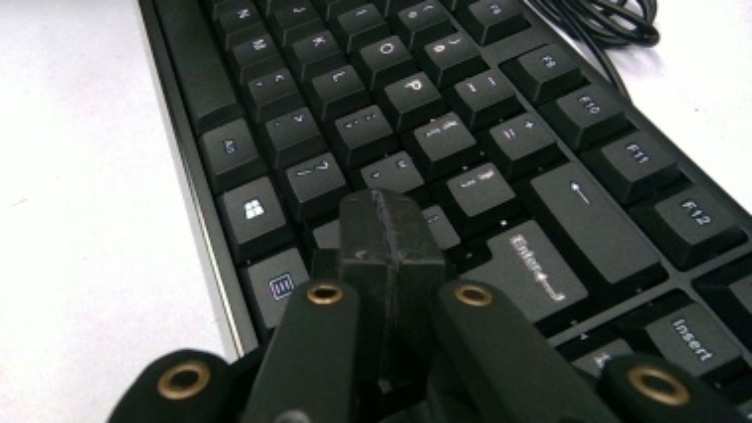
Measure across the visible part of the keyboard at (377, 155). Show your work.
Physical size ≈ 15.8 cm
Edge pixels: (174, 128), (735, 203)
Size in the image = √((735 − 174)² + (203 − 128)²) = 566 px
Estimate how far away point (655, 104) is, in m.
0.145
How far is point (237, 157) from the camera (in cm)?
13.0
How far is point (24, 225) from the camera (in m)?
0.145
